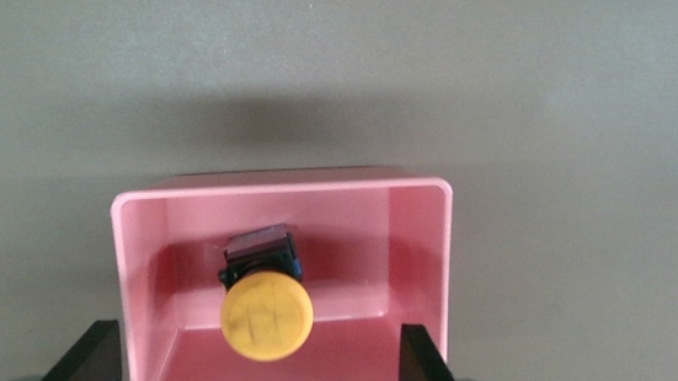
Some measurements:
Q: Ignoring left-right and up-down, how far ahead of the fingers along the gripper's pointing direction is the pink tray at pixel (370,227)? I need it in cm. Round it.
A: 12 centimetres.
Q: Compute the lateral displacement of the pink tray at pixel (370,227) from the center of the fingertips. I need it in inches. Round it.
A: 2 inches to the right.
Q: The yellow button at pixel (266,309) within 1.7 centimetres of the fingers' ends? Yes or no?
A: No.
